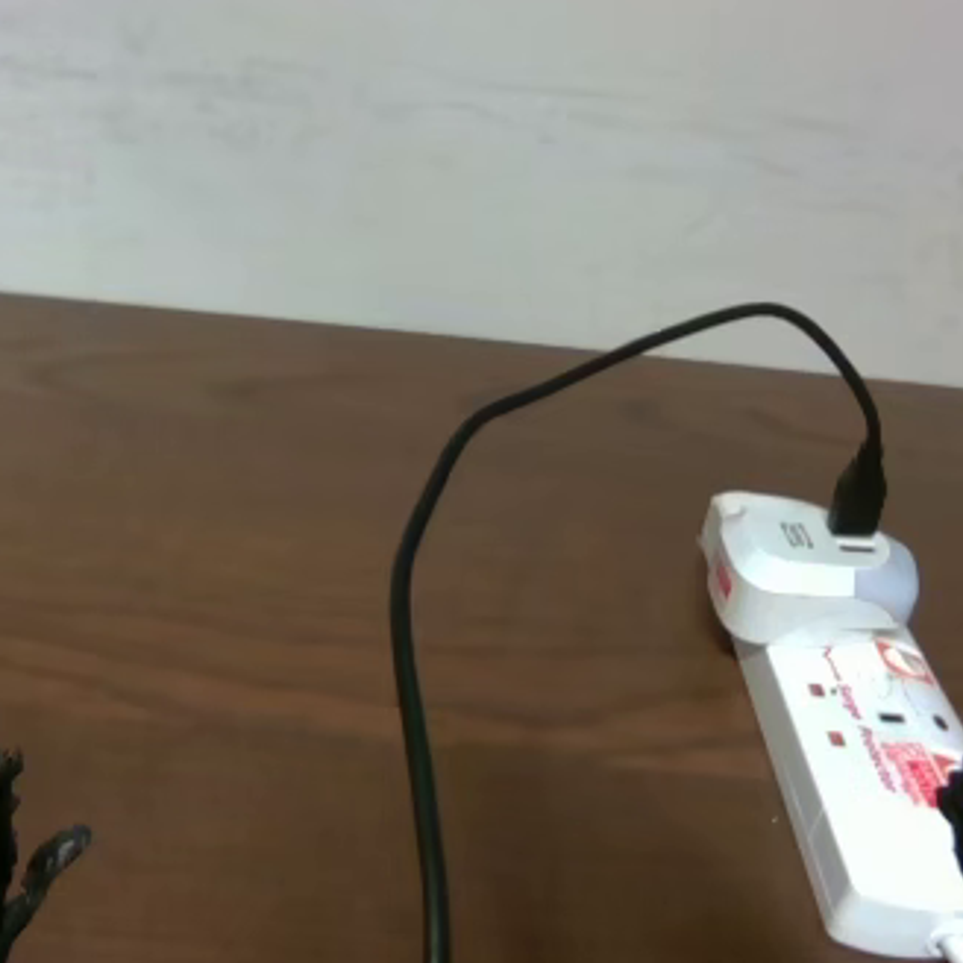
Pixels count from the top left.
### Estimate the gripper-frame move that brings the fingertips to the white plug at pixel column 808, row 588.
12.1 cm right, then 10.5 cm down, then 22.1 cm forward

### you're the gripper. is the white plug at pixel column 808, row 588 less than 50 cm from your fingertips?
yes

